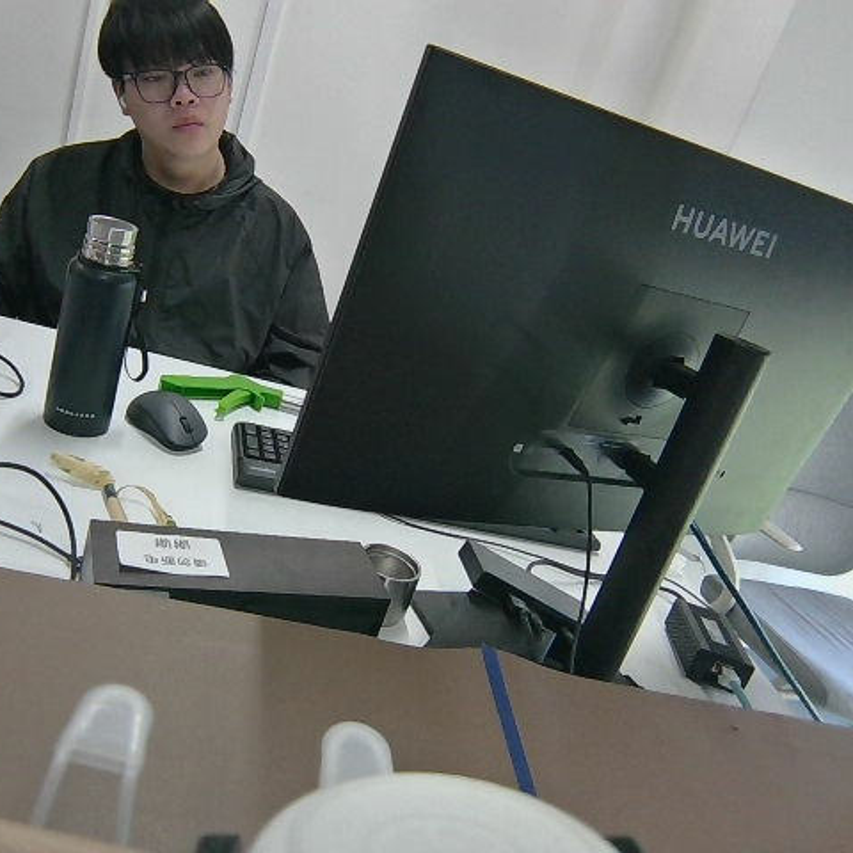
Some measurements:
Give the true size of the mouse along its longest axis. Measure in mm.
90 mm
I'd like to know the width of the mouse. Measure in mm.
59 mm
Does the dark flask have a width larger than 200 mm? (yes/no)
no
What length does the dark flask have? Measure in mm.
228 mm
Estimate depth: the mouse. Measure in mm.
919 mm
